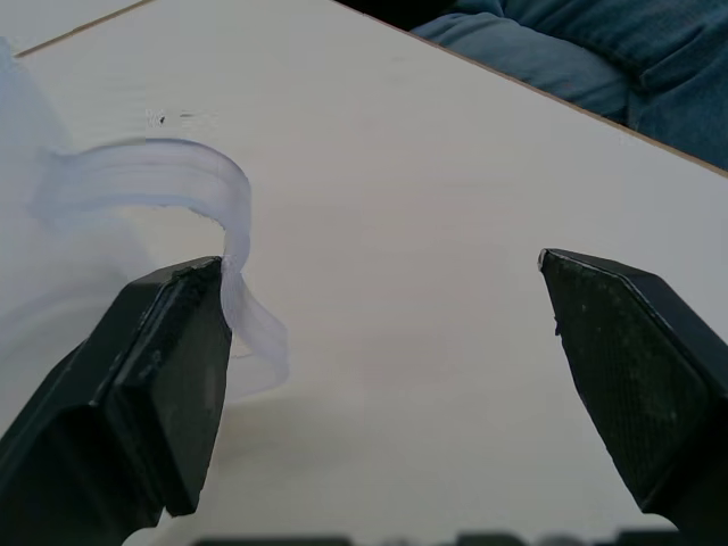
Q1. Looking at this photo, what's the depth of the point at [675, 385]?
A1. approx. 0.060m

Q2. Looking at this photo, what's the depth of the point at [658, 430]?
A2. approx. 0.064m

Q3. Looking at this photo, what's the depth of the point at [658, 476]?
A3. approx. 0.064m

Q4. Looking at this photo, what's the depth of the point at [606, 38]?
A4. approx. 0.463m

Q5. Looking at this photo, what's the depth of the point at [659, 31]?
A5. approx. 0.432m

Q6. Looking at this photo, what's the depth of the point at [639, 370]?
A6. approx. 0.067m

